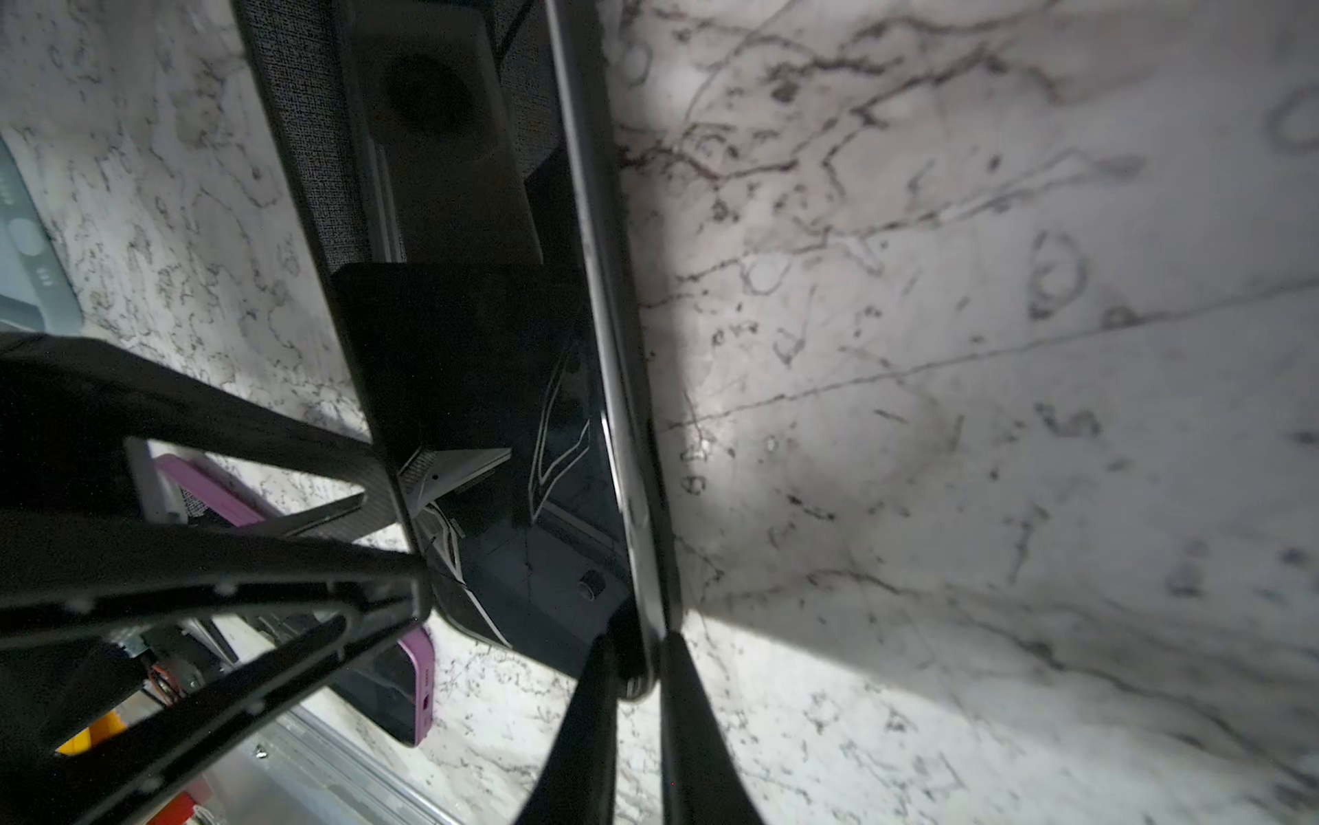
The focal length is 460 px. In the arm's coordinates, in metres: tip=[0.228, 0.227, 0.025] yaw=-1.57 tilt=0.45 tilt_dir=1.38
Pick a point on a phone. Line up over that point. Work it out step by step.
Phone: pixel (387, 685)
Spot straight below the gripper: (642, 647)
Gap right in the image ≈ -0.108 m
Gap up in the image ≈ -0.076 m
Image right, in the arm's axes = (cos(yaw), sin(yaw)) = (cos(-1.57), sin(-1.57)) = (0.001, -1.000)
Image up, in the arm's axes = (-sin(yaw), cos(yaw)) = (1.000, 0.001)
Move = gap right · image right + gap up · image up = -0.108 · (0.001, -1.000) + (-0.076) · (1.000, 0.001) = (-0.076, 0.108) m
New position = tip + move = (0.228, 0.227) + (-0.076, 0.108) = (0.152, 0.335) m
Length of the move = √((-0.076)² + 0.108²) = 0.132 m
Lined up before the move (within 0.02 m)? 0.132 ≥ 0.02, so no
